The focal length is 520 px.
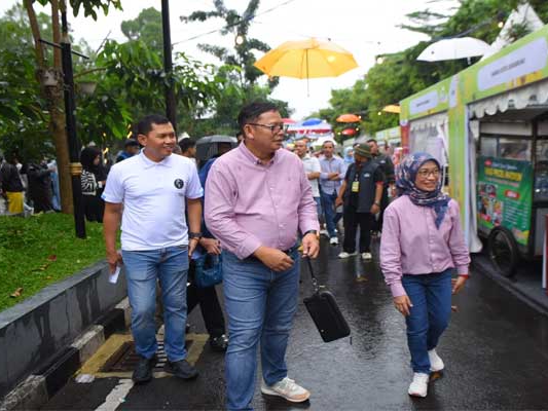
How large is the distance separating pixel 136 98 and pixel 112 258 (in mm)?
4012

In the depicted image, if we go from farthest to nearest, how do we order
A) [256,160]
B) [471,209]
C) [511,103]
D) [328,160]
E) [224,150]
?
[328,160] > [471,209] > [511,103] > [224,150] > [256,160]

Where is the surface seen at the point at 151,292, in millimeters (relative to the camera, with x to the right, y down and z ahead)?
(-864, 615, 3727)

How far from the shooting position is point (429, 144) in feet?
29.8

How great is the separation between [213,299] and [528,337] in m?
2.79

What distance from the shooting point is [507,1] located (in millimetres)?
12037

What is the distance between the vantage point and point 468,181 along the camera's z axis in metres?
7.30

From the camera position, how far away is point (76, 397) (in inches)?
143

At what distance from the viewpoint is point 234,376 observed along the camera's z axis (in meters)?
2.88

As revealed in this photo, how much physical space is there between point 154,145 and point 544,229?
4671 mm

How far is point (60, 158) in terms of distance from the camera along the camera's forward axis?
715cm

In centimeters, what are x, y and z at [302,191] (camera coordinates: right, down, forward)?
(17, -8, 311)

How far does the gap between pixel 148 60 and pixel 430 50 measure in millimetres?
7011

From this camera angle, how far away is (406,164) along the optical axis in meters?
3.47

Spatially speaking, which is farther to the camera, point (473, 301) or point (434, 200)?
point (473, 301)

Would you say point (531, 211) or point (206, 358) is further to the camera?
point (531, 211)

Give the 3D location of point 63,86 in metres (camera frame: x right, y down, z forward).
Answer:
(-2.52, -1.42, 6.36)

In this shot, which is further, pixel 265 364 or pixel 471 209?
pixel 471 209

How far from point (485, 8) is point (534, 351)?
15422 millimetres

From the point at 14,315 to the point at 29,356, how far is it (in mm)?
299

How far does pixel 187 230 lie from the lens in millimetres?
3993

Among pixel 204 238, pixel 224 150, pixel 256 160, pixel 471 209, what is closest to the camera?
pixel 256 160

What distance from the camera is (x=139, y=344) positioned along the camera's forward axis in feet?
12.5
